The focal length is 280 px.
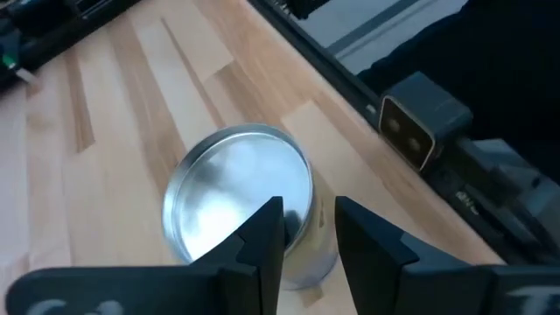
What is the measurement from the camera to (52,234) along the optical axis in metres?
0.267

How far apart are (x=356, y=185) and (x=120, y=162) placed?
0.231 m

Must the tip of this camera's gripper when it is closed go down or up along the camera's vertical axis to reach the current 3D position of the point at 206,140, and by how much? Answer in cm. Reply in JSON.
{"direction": "up", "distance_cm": 2.8}

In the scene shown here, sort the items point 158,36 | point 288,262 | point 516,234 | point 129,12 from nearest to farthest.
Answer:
point 288,262 → point 516,234 → point 158,36 → point 129,12

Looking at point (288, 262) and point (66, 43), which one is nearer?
point (288, 262)

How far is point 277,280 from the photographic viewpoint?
84 mm

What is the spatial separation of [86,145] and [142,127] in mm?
73

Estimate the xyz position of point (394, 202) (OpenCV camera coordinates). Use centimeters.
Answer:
(7.5, 2.9, 19.1)

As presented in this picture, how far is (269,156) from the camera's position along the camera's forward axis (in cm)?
12.2

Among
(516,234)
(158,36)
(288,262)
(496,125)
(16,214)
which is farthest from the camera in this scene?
(158,36)

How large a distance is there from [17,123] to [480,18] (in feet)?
1.748

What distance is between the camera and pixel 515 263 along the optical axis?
0.517ft

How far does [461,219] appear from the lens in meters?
0.175

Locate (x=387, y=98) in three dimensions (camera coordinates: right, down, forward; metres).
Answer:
(0.061, -0.036, 0.165)

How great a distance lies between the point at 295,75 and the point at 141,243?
0.654 ft

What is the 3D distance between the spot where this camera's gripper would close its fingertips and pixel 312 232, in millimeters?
10

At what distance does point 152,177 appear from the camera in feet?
0.860

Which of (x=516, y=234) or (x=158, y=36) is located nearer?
(x=516, y=234)

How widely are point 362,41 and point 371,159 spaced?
11.8cm

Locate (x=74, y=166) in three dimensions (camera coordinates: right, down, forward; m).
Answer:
(-0.222, 0.007, 0.299)

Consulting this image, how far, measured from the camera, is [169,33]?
1.170ft

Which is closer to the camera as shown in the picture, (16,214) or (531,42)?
(531,42)

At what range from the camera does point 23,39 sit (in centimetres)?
41.5

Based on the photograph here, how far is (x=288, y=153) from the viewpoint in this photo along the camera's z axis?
0.119m

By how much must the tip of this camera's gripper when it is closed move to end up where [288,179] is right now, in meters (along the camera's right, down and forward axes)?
(-0.008, -0.011, 0.004)

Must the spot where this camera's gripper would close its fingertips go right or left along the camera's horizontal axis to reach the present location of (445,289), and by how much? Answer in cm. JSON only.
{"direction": "right", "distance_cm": 1.6}
